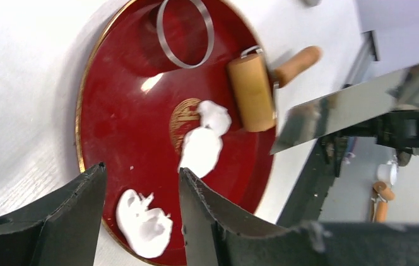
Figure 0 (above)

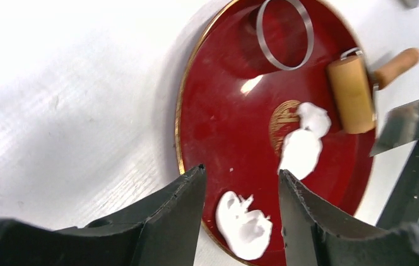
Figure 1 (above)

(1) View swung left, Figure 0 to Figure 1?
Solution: Yes
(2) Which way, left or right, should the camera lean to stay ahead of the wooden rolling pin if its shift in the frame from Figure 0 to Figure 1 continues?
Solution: Right
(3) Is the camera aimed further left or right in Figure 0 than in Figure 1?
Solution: Right
